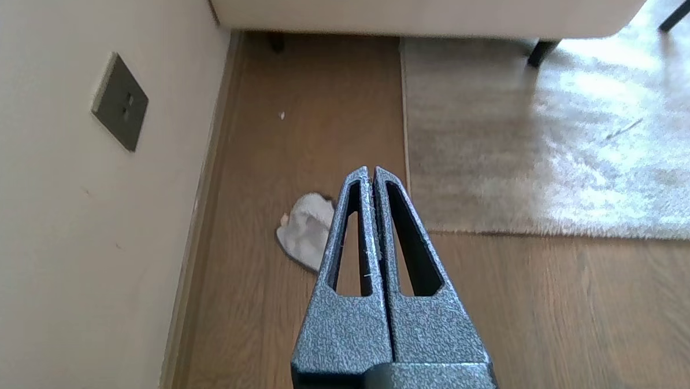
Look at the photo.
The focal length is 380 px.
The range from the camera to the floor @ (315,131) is 0.86 meters.
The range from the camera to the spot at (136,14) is 0.47 meters.
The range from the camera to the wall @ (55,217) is 0.34 meters.
